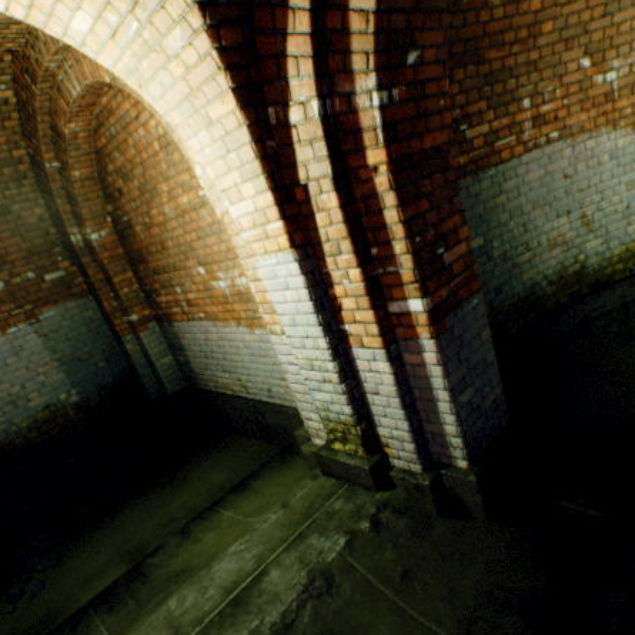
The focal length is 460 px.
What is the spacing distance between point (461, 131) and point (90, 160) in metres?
4.38

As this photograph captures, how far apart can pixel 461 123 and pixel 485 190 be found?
64 centimetres

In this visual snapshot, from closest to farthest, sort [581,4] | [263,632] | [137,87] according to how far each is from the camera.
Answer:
[263,632], [137,87], [581,4]

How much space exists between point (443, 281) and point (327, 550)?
193 centimetres

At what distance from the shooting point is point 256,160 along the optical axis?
2.79 metres

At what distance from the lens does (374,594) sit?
271cm

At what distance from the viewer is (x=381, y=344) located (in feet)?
9.68

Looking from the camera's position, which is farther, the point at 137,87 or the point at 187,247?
the point at 187,247

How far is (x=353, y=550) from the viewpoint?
9.62 ft

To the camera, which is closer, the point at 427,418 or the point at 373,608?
the point at 373,608

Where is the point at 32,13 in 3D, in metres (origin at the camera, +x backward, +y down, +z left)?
(-2.91, -1.76, 1.65)

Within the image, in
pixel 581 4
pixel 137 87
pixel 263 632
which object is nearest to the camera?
pixel 263 632

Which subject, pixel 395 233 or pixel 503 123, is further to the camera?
pixel 503 123

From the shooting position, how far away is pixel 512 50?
13.3 feet

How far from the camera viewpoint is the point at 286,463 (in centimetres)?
482

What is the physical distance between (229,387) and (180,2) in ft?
14.5

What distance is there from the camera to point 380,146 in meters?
2.52

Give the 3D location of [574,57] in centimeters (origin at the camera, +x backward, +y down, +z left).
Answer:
(-430, -243, -243)

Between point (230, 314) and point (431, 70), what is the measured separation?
10.7ft

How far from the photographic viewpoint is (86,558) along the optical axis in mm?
4687

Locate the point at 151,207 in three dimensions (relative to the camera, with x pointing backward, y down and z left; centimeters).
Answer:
(-538, -122, 184)

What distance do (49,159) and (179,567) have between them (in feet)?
16.0

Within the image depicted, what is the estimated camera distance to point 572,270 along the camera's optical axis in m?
4.84
